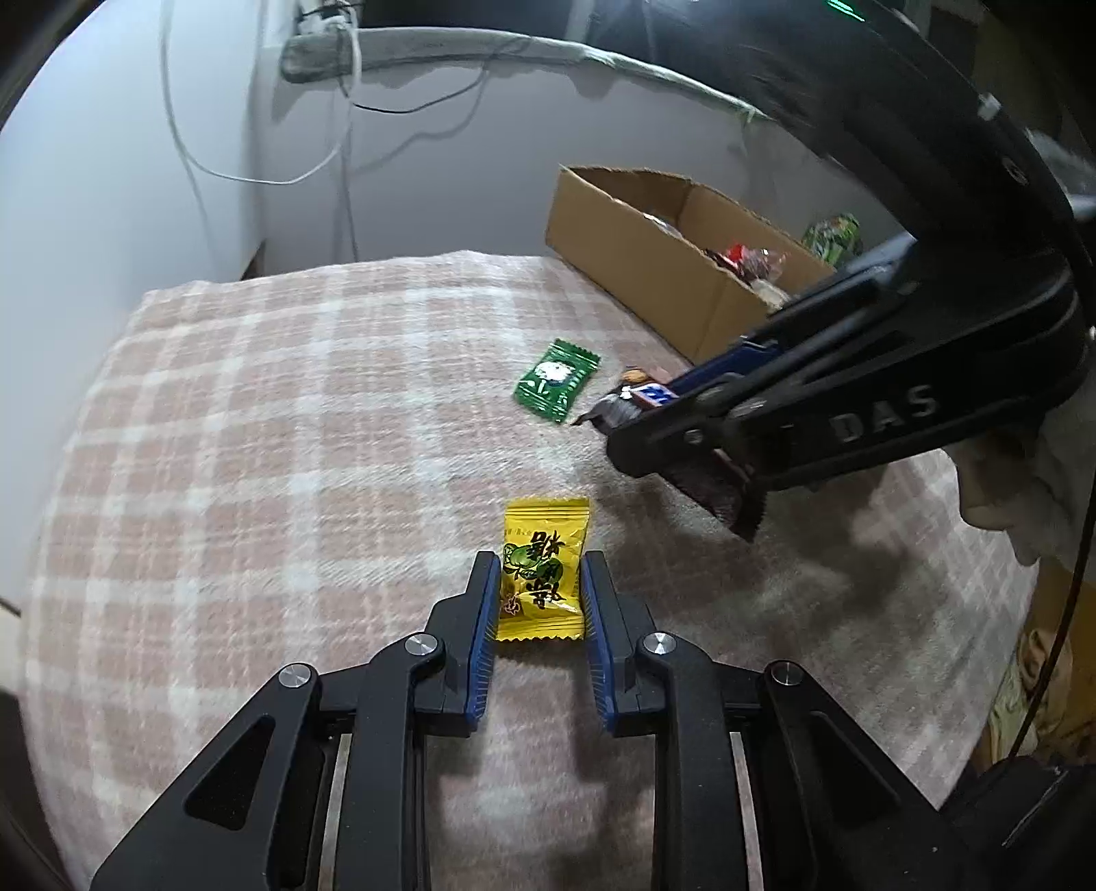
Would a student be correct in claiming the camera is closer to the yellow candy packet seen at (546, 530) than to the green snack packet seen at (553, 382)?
yes

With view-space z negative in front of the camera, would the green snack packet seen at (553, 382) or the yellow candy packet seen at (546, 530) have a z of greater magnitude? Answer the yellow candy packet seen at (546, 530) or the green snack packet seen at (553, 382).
the green snack packet

